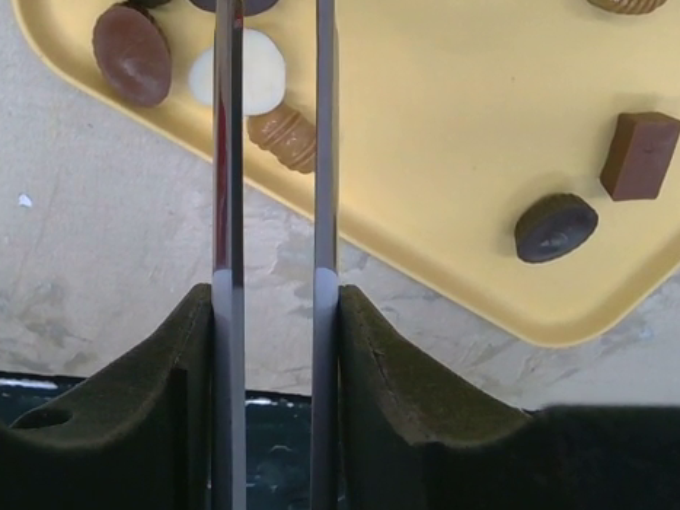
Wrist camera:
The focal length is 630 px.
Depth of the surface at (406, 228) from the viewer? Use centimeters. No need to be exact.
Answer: 29
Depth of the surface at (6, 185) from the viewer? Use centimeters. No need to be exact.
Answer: 25
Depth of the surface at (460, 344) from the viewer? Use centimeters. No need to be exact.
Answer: 34
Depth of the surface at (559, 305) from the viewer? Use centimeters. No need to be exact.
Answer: 33
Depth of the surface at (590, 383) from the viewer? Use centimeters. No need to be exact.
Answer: 37
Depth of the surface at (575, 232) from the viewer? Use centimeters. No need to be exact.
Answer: 28
